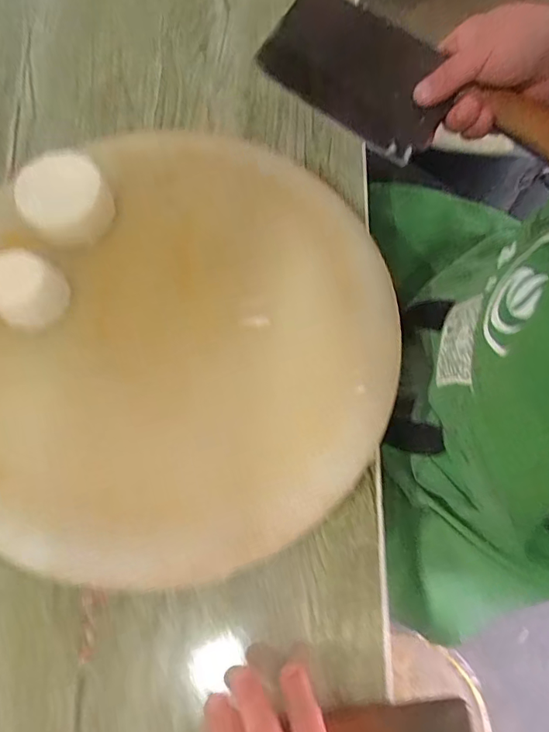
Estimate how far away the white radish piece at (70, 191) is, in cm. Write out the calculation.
Edges: (13, 196), (113, 196)
Real size ≈ 8.6 cm
Size in the image = 113 - 13 = 100 px
Focal length ≈ 490 px
Depth = focal length · real size / size in the image = 490 · 8.6 / 100 = 42.1 cm
